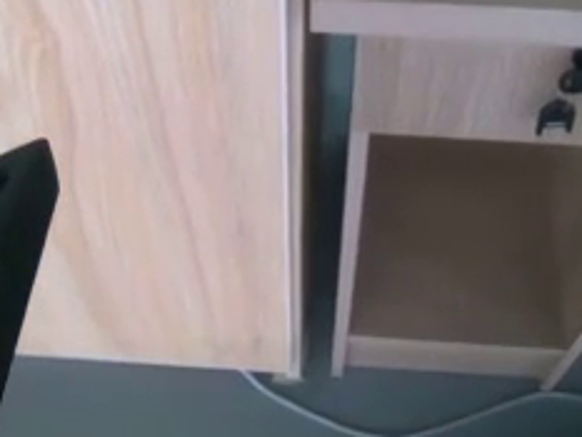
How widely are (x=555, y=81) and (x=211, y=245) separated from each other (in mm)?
353

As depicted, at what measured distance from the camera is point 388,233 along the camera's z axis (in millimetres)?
1088

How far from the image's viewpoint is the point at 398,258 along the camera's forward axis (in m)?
1.069

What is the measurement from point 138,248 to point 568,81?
429 mm

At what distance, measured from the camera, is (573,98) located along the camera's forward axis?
0.555m

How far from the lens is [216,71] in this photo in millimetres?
558

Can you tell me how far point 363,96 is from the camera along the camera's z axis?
0.575 m

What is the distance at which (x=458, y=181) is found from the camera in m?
1.135

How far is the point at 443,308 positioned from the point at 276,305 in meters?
0.262

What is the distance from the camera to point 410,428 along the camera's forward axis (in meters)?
1.087

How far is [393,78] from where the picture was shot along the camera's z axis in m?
0.554

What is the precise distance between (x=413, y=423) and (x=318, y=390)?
12.9cm

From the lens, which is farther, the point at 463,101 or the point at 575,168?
the point at 575,168

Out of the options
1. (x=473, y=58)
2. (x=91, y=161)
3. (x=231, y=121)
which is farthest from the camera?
(x=91, y=161)

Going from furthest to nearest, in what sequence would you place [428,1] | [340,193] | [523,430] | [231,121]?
1. [523,430]
2. [340,193]
3. [231,121]
4. [428,1]

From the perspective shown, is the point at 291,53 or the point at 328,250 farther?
the point at 328,250

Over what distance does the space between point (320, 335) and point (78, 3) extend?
71.2cm

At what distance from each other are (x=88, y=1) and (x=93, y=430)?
2.368ft

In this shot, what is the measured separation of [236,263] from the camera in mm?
794

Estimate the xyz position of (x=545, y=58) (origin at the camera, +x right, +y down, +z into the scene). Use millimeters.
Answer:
(159, -100, 521)

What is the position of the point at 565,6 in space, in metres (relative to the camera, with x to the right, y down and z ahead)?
(0.157, -0.121, 0.476)

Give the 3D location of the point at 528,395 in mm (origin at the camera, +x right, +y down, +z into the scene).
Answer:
(312, 233, 1109)
